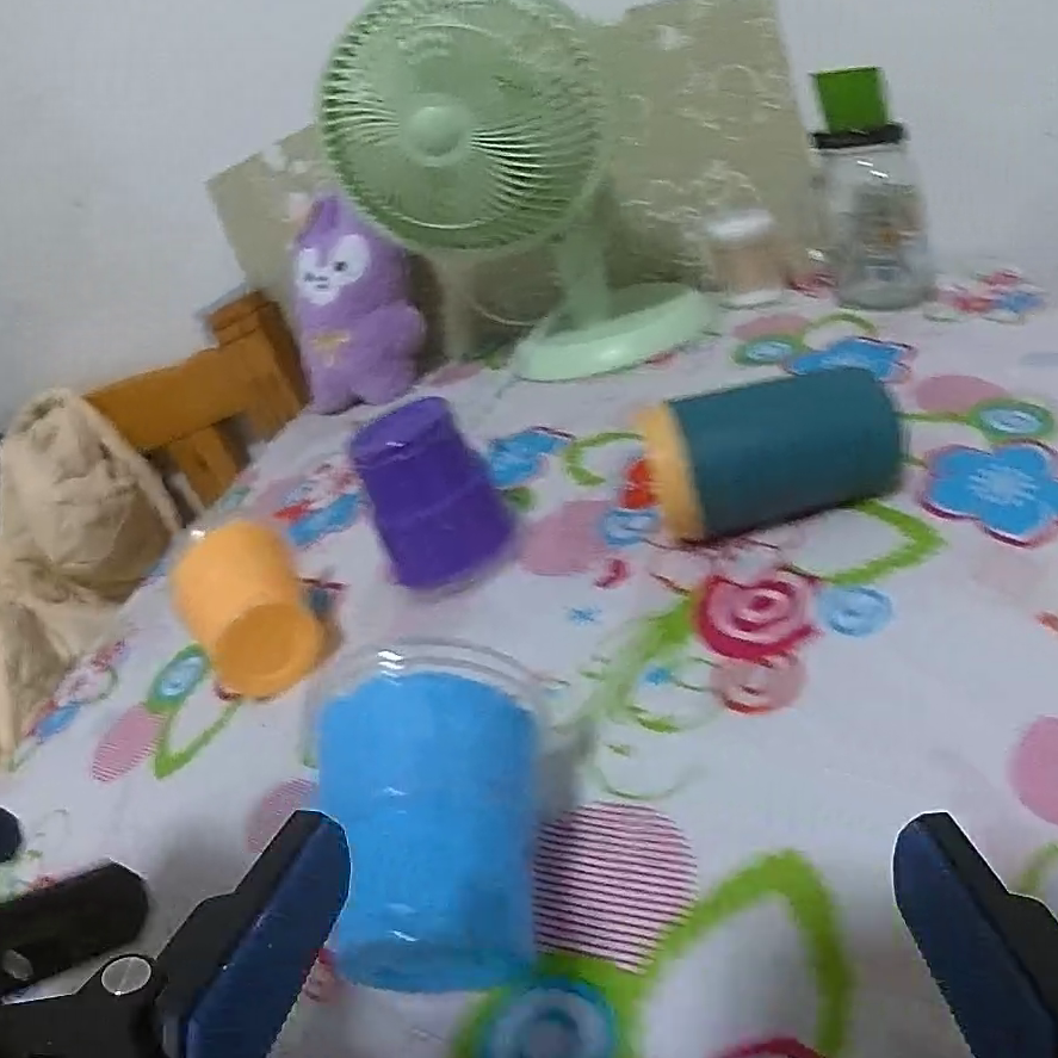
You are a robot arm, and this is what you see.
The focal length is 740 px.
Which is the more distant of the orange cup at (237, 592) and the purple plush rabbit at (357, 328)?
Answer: The purple plush rabbit.
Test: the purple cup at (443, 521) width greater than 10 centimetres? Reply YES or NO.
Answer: NO.
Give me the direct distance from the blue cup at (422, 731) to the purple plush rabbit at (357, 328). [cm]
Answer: 55 centimetres.
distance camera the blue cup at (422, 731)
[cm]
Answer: 18 centimetres.
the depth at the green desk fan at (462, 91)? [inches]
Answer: 14 inches.
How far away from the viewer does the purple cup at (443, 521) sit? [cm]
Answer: 33 centimetres.
